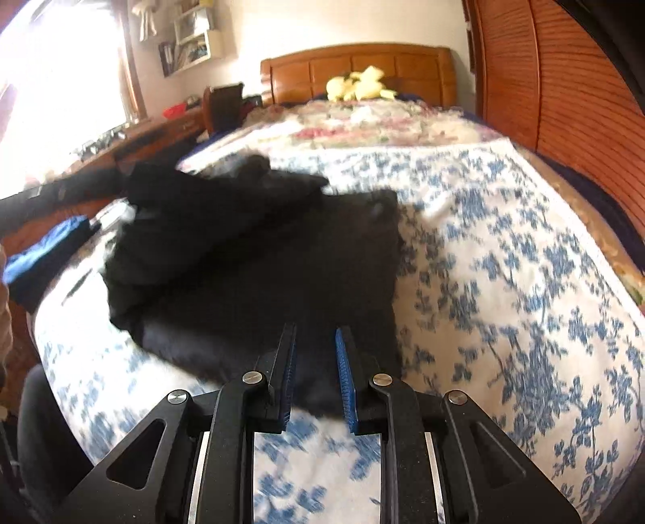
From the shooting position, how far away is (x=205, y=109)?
3.635 ft

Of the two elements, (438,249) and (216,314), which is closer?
(216,314)

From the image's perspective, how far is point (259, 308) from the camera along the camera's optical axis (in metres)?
0.185

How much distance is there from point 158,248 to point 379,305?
0.182 m

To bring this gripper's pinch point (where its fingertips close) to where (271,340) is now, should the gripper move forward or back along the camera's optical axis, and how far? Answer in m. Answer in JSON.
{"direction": "forward", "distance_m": 0.037}

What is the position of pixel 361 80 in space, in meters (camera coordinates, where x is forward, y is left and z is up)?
(1.282, -0.304, 1.241)

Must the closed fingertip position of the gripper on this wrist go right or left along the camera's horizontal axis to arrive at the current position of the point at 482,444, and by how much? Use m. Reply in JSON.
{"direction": "right", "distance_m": 0.046}

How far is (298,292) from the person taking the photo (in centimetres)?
19.4

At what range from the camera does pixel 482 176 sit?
397mm

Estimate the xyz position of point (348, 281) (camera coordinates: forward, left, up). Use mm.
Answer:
(195, -26, -12)

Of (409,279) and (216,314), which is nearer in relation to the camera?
(216,314)

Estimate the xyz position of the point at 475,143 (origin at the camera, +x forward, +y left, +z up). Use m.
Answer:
(0.509, -0.433, 0.335)

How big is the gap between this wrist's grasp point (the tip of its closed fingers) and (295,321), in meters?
0.049

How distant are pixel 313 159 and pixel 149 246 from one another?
53.2 centimetres

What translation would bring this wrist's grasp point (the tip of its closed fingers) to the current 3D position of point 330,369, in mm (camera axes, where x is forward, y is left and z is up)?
(19, -8, -28)

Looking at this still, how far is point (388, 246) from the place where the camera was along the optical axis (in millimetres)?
227

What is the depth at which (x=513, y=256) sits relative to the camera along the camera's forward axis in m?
0.235

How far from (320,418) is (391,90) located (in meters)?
1.853

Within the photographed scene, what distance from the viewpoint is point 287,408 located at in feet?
0.236

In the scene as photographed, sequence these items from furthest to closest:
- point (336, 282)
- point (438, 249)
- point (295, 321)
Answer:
point (438, 249) > point (336, 282) > point (295, 321)

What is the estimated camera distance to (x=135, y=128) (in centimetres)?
130.9

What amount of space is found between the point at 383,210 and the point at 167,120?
1.794 m

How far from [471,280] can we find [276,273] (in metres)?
0.199

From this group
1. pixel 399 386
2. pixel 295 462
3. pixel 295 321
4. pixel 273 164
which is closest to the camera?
pixel 399 386

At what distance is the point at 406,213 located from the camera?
347mm

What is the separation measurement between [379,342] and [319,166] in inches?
19.49

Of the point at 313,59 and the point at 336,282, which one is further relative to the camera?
the point at 313,59
